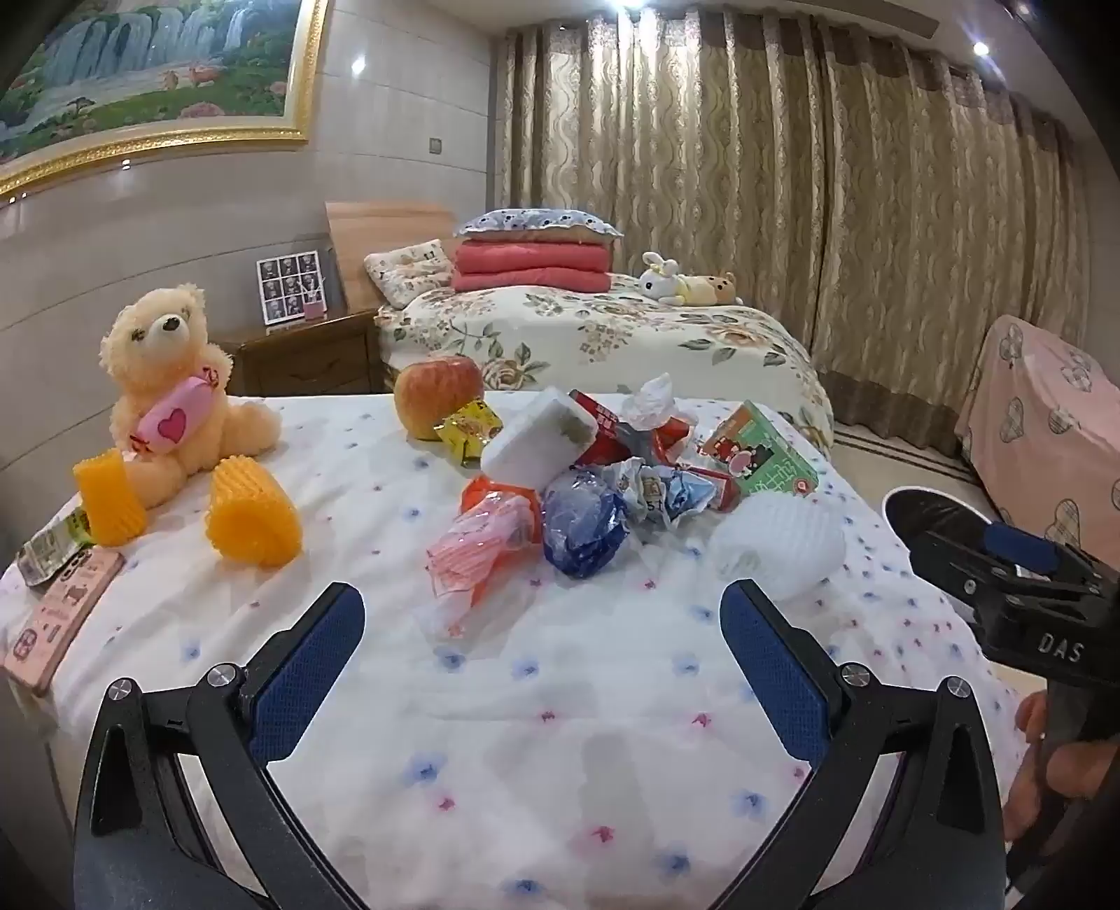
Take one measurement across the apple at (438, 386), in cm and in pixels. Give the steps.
Actual size ≈ 9.2 cm
Opposite edges: (401, 422), (469, 358)
Size in pixels = √((469 − 401)² + (422 − 358)²) = 93 px
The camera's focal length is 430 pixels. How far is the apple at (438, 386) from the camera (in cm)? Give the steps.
Depth = focal length × actual size ÷ size in pixels = 430 × 9.2 ÷ 93 = 42.5 cm
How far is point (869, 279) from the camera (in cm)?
148.1
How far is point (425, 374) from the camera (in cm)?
39.0
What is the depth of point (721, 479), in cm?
30.7
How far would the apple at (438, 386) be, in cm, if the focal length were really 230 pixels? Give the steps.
Depth = focal length × actual size ÷ size in pixels = 230 × 9.2 ÷ 93 = 22.8 cm
